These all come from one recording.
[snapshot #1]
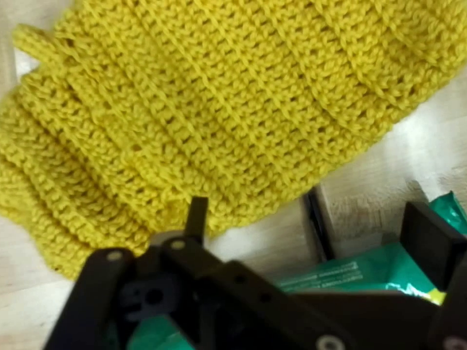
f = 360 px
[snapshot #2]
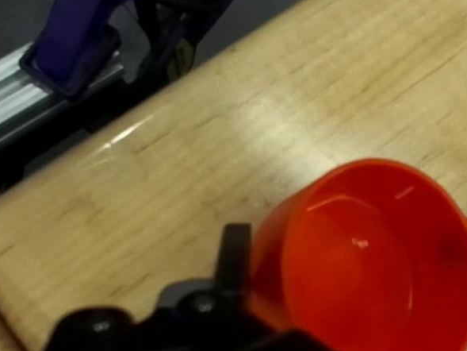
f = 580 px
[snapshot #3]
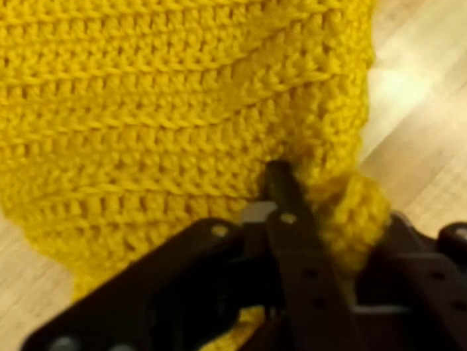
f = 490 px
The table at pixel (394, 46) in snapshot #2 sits 8.0 inches from the camera.
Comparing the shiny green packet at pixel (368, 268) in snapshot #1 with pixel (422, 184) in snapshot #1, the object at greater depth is pixel (422, 184) in snapshot #1.
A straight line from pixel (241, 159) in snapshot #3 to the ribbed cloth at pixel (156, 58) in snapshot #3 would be 2.1 inches long.
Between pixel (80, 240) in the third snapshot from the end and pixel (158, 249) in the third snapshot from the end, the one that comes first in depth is pixel (158, 249) in the third snapshot from the end.
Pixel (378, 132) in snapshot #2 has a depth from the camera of 7.8 inches.
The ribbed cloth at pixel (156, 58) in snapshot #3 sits 7.3 inches from the camera.
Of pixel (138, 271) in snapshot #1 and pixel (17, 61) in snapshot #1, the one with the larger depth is pixel (17, 61) in snapshot #1.
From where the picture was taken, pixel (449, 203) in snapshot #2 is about 6.6 inches away.
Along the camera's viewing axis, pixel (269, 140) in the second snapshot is 7.7 inches out.
